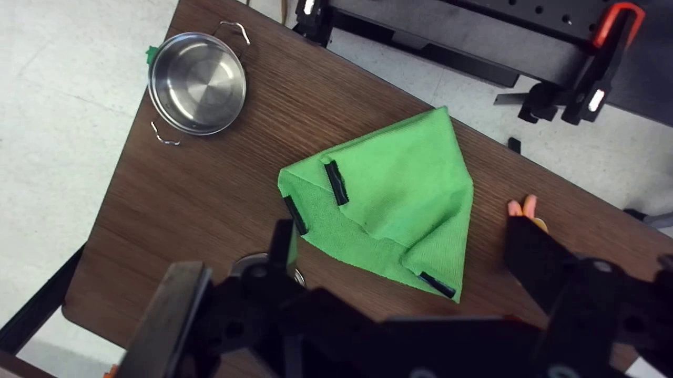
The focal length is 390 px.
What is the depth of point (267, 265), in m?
0.120
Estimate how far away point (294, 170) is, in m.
0.409
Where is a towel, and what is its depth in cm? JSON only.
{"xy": [377, 193], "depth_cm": 40.0}
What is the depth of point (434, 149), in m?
0.378
